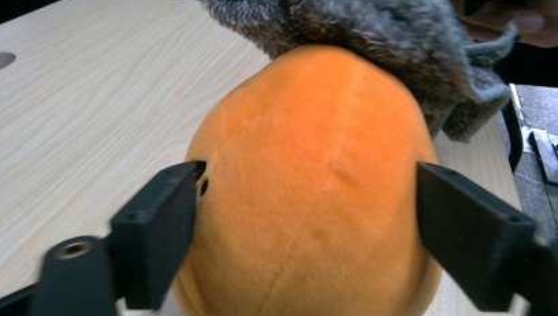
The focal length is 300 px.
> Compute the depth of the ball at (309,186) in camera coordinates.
7.6 cm from the camera.
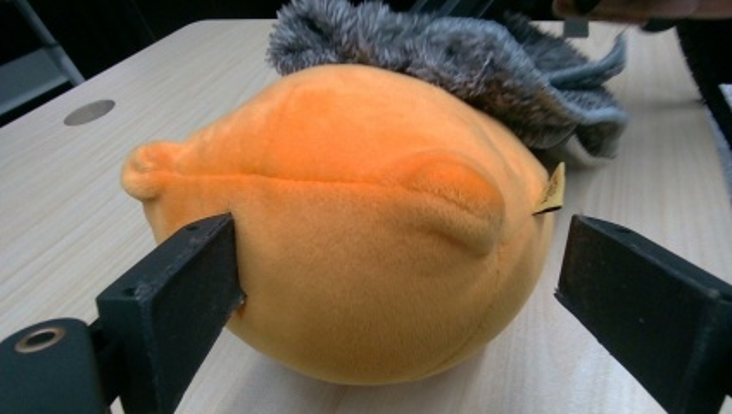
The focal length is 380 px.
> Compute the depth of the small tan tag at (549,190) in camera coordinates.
10.1 cm from the camera.
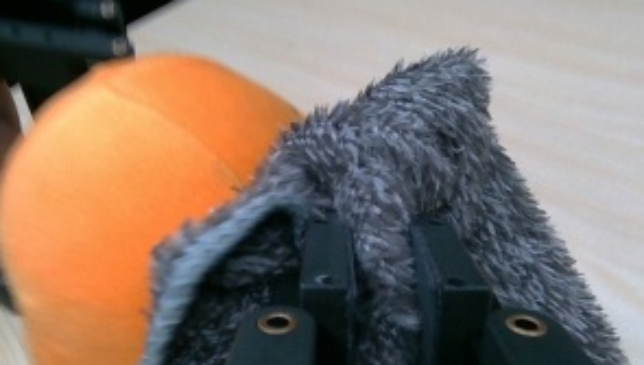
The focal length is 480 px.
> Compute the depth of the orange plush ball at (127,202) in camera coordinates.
10.8 cm from the camera.
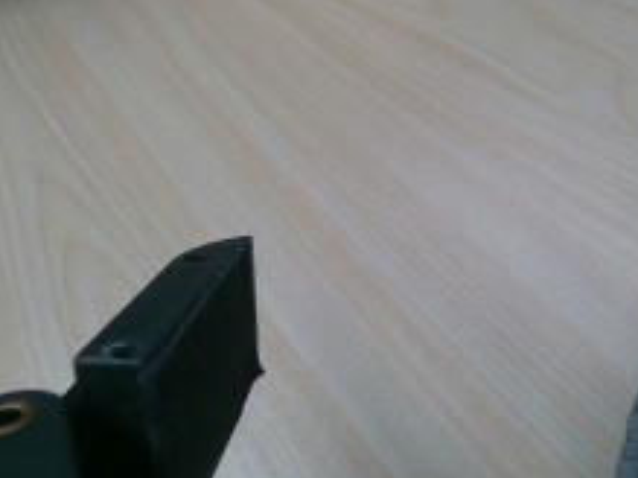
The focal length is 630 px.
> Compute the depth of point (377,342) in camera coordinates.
16.5 cm from the camera.
